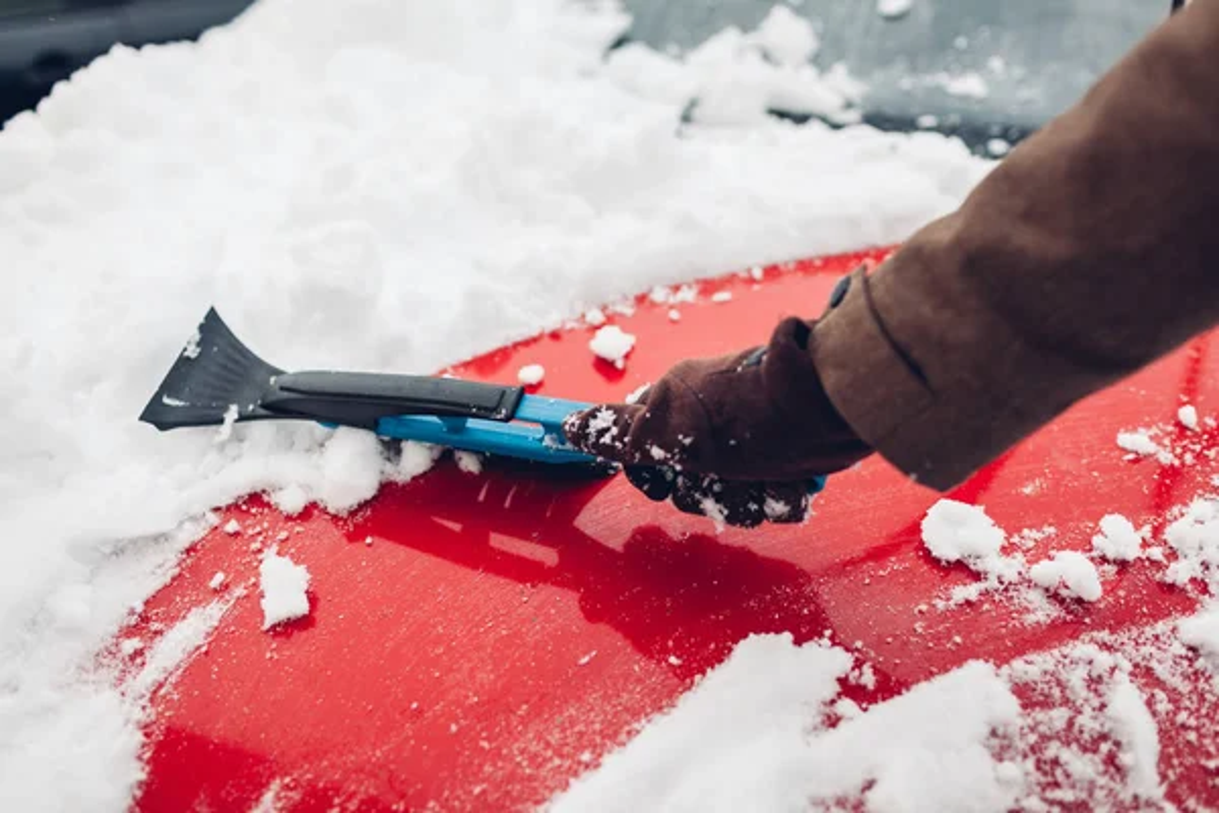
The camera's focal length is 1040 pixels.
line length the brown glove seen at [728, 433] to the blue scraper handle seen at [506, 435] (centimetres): 14.0
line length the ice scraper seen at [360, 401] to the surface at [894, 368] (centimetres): 29.2
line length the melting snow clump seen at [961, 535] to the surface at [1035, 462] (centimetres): 7.3
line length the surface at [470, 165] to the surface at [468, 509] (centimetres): 30.3
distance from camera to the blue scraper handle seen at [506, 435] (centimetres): 56.8
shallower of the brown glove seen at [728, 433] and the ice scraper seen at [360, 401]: brown glove
